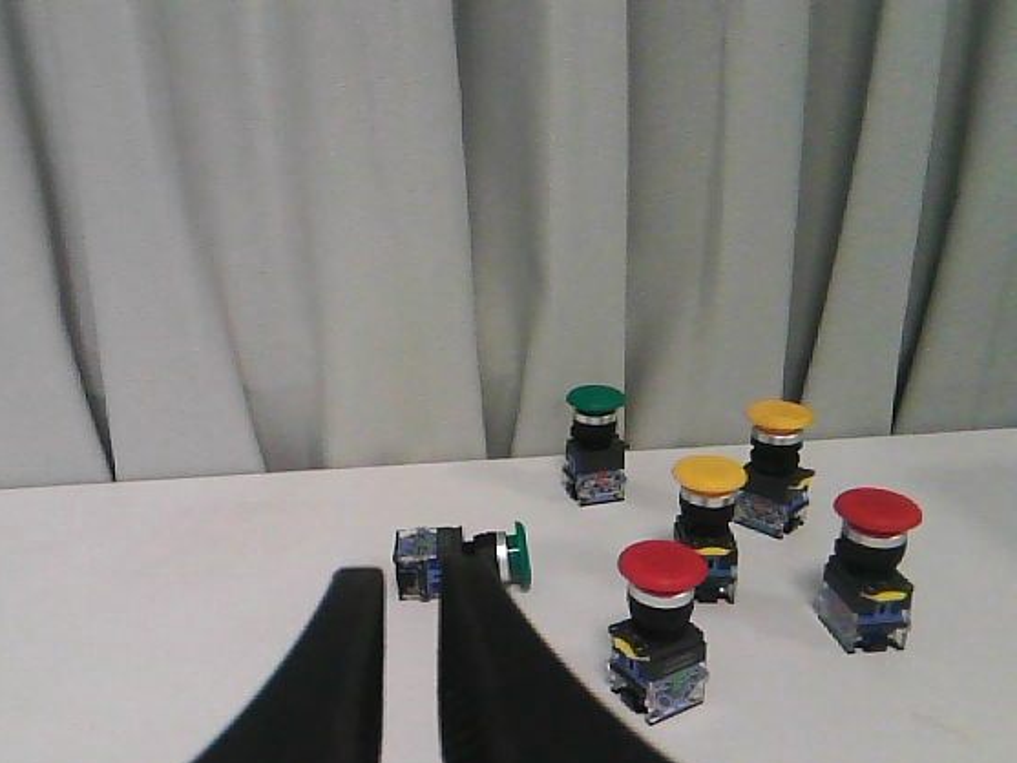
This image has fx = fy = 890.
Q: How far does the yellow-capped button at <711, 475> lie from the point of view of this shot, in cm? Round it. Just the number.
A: 48
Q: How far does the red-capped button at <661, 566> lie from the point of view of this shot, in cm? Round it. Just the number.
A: 40
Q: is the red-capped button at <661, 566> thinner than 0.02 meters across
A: No.
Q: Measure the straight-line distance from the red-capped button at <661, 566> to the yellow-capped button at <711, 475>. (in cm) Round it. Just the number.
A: 10
